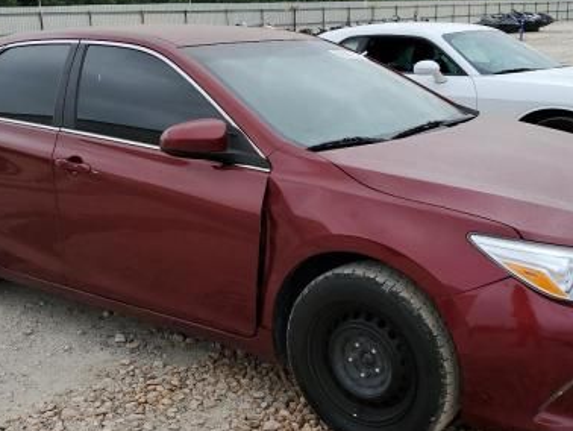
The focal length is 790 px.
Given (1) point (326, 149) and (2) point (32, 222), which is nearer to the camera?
(1) point (326, 149)

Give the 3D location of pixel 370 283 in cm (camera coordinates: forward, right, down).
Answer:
(284, 30, 24)

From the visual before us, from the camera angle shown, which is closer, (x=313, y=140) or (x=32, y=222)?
(x=313, y=140)

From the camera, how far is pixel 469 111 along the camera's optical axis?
4227mm

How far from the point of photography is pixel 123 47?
3.86 m

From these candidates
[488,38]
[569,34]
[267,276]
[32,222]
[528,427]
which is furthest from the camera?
[569,34]

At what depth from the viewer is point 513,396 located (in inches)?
104

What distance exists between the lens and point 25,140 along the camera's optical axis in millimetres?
4062

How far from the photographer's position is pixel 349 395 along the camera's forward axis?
3.04m

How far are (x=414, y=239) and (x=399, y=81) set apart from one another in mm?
1752

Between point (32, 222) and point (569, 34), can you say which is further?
point (569, 34)

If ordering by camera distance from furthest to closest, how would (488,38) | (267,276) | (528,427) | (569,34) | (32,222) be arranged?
(569,34) > (488,38) > (32,222) > (267,276) > (528,427)

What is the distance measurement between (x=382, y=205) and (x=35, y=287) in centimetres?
225

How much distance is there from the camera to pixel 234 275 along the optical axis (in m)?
3.29

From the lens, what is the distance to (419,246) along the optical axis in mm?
2756

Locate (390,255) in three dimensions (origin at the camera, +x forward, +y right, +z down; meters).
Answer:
(2.81, 0.37, 0.14)

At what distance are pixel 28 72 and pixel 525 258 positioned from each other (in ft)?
9.47

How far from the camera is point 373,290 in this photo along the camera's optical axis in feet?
9.27

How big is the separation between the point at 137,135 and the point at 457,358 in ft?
5.92

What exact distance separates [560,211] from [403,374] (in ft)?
2.58

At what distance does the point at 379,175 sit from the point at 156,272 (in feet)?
3.87

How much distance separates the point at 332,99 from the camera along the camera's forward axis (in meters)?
3.71

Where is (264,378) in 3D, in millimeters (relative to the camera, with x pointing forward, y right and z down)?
(3701, -104, 769)
